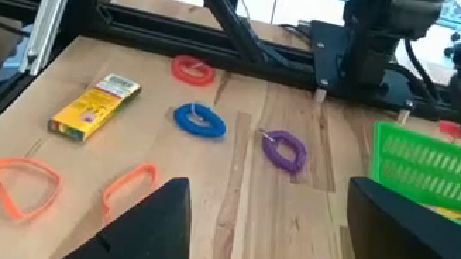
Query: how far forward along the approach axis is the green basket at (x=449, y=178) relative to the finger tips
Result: 0.296 metres
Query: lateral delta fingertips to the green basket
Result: 0.197 metres to the right
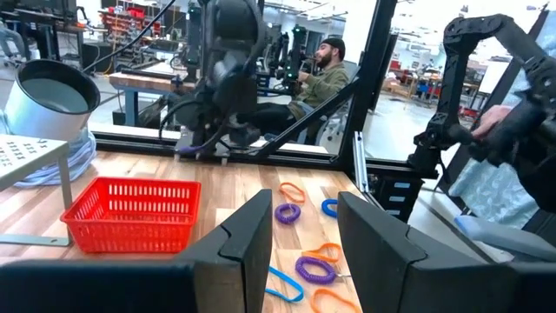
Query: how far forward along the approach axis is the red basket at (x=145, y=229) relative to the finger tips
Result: 0.198 metres
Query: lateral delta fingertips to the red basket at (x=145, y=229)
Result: 0.176 metres to the left
